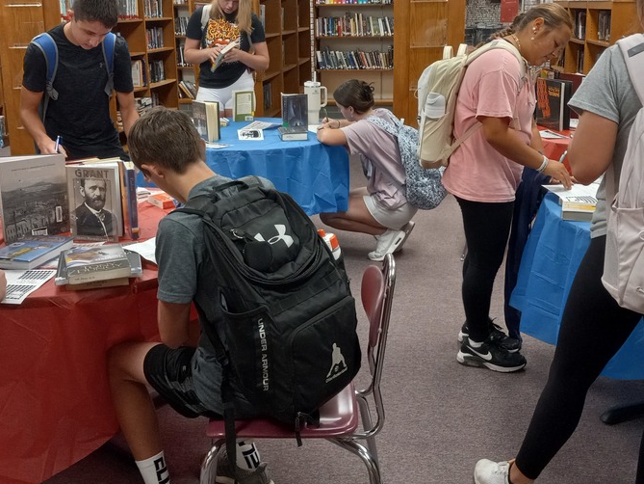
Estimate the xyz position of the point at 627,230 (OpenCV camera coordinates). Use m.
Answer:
(0.69, -0.03, 1.65)

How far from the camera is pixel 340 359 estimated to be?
5.77 feet

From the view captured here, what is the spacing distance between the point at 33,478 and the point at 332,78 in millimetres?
8420

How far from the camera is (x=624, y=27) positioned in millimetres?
7161

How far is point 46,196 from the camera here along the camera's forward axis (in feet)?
7.79

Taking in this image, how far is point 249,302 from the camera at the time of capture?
163cm

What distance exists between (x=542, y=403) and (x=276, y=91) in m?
7.04

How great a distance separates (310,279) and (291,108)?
2719mm

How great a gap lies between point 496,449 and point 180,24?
823 centimetres

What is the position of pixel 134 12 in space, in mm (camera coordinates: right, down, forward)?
(-2063, -2526, 8052)

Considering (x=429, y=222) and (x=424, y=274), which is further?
(x=429, y=222)

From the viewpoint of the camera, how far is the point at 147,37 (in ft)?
28.1

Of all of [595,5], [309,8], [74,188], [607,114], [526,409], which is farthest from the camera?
[309,8]

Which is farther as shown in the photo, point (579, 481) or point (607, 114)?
point (579, 481)

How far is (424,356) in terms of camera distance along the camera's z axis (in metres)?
3.28

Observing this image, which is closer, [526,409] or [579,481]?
[579,481]

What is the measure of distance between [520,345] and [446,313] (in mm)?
636

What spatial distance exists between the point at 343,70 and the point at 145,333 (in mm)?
8064

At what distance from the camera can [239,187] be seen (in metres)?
1.80

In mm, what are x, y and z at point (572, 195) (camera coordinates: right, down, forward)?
(898, -168, 2620)

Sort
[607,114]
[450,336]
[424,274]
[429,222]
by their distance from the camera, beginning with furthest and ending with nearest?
[429,222] > [424,274] > [450,336] > [607,114]

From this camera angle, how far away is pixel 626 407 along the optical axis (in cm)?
271

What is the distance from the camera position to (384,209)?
176 inches
